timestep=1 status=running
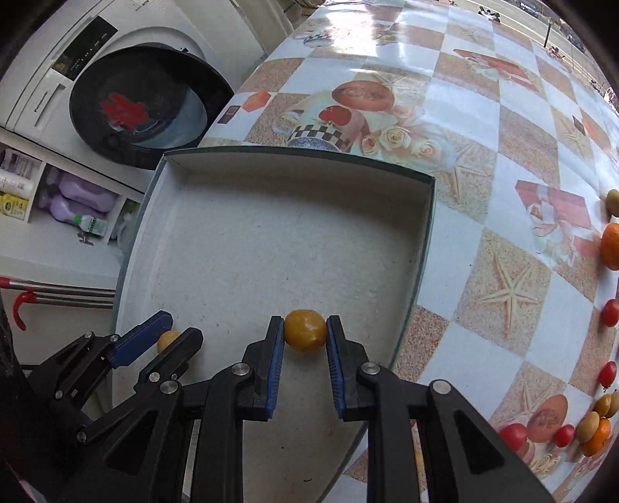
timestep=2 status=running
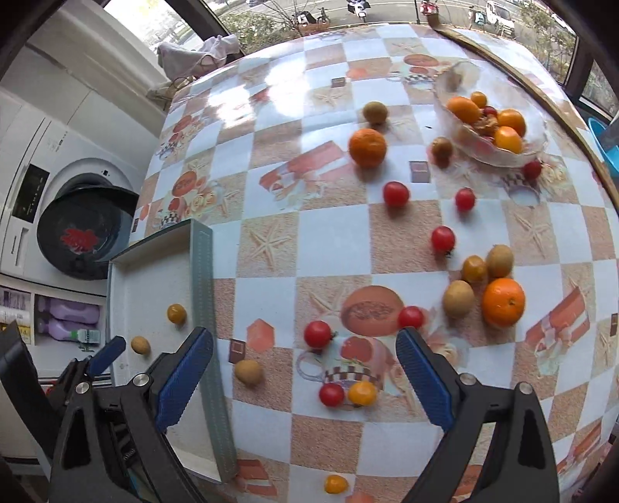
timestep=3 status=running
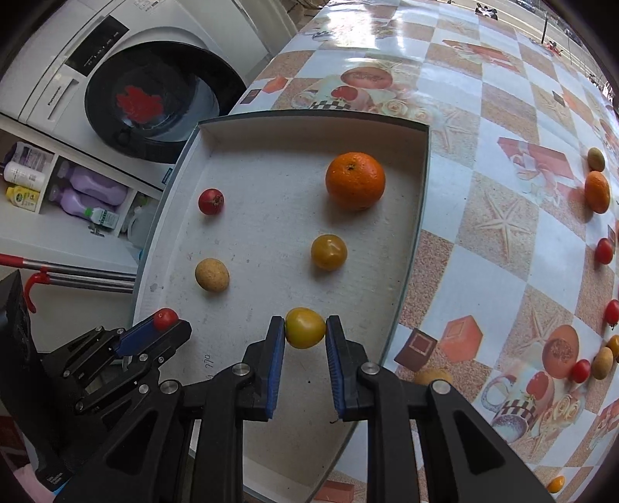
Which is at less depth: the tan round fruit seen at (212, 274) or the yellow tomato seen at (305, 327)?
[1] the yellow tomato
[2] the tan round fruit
1
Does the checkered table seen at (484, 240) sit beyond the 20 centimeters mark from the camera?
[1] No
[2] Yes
1
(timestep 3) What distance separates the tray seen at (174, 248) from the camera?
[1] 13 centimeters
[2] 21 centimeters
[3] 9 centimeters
2
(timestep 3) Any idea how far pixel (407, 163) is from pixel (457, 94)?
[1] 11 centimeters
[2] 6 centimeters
1
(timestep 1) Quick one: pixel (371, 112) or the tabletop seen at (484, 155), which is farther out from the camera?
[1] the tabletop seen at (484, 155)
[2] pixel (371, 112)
2
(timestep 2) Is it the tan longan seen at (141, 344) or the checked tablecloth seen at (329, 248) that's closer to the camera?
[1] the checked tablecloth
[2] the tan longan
1
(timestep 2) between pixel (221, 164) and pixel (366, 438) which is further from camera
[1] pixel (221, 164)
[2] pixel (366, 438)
1
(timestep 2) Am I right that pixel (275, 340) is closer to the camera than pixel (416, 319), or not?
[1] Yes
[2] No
2
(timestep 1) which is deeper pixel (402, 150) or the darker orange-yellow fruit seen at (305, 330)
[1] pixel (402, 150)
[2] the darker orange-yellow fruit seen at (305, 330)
1
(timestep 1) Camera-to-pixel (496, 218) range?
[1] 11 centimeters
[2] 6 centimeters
1
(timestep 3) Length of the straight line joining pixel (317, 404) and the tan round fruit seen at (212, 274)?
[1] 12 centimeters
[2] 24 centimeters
1
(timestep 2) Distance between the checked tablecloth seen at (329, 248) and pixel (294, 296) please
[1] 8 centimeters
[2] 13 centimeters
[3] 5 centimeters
3
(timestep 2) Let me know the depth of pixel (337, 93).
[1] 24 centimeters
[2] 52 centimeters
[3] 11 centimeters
1
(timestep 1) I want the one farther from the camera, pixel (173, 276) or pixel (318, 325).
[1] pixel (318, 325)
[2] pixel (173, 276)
2
